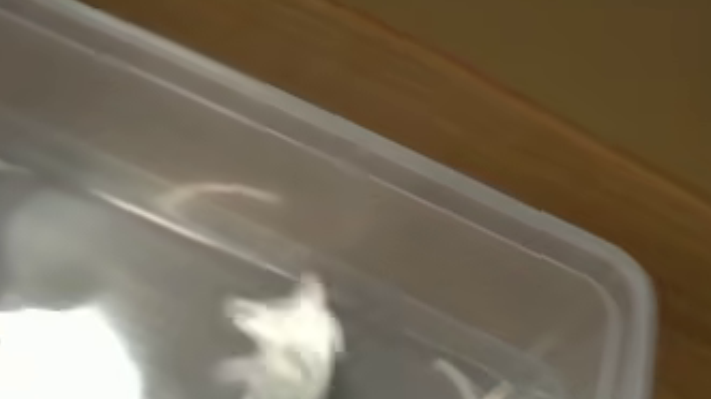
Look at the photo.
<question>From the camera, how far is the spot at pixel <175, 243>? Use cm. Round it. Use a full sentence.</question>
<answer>Along the camera's viewing axis, the spot at pixel <175, 243> is 32 cm out.</answer>
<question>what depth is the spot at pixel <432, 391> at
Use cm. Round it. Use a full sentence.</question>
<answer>The distance from the camera to the spot at pixel <432, 391> is 30 cm.</answer>
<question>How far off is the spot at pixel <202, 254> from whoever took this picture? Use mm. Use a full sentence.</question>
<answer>Measured from the camera, the spot at pixel <202, 254> is 324 mm away.</answer>
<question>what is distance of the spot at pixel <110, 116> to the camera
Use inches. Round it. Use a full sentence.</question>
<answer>The spot at pixel <110, 116> is at a depth of 12 in.</answer>
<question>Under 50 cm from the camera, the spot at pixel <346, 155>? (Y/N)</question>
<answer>Y.</answer>
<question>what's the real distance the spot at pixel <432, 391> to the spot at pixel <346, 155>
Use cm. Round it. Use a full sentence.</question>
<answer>A string stretched from the spot at pixel <432, 391> to the spot at pixel <346, 155> would measure 12 cm.</answer>
